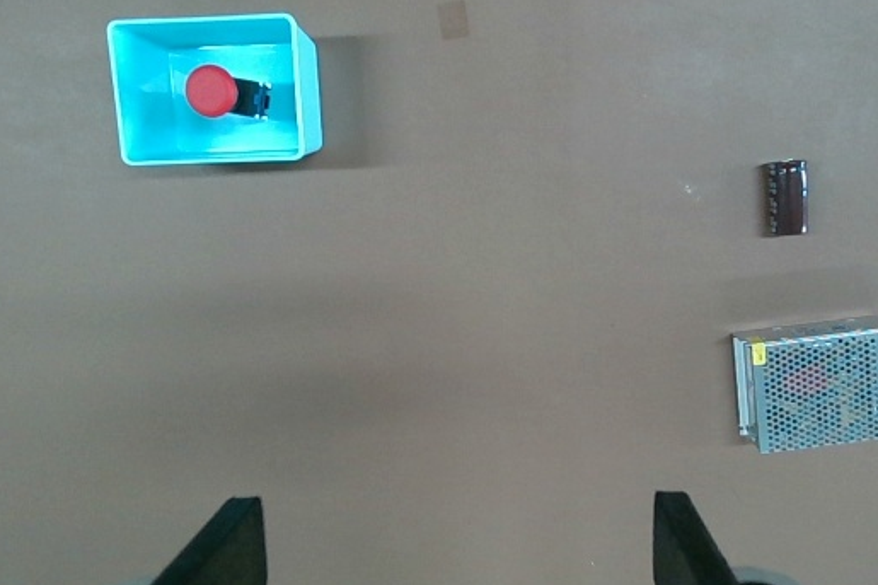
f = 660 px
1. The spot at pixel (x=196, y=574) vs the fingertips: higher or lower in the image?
lower
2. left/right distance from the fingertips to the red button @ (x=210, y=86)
left by 0.209m
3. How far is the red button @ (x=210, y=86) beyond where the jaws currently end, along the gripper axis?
0.338m
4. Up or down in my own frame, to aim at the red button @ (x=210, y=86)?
up
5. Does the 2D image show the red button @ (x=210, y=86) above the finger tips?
yes
